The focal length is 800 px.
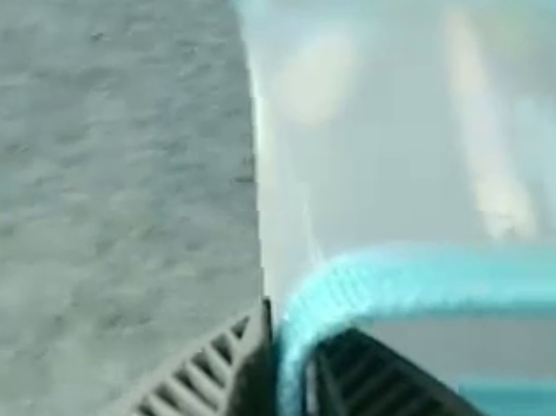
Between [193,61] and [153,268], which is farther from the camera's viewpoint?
[193,61]

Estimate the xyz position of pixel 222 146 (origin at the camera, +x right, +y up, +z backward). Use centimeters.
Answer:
(-2.0, 2.2, -29.2)

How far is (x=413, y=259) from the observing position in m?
0.121

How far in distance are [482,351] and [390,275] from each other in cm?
10.3

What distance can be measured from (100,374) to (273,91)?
0.104 meters

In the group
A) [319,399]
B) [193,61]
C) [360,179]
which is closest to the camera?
[319,399]

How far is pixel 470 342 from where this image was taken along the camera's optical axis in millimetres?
212

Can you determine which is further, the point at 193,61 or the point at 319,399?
the point at 193,61

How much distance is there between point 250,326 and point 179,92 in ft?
0.660

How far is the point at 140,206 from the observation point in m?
0.277

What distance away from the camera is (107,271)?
0.260 meters

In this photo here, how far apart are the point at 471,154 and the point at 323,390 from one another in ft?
0.432

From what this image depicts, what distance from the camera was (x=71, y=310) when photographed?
0.829 feet

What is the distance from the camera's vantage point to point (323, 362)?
116mm

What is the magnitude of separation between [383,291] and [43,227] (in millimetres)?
184

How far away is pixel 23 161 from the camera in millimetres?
296

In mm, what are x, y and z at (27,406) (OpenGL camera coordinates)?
(-69, -56, -234)

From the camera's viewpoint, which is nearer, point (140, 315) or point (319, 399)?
point (319, 399)

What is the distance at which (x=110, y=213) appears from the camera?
0.276m

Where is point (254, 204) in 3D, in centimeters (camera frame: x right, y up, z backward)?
(-0.8, 0.1, -27.3)

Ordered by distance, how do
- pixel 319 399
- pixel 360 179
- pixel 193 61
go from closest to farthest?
1. pixel 319 399
2. pixel 360 179
3. pixel 193 61

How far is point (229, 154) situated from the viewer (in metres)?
0.288
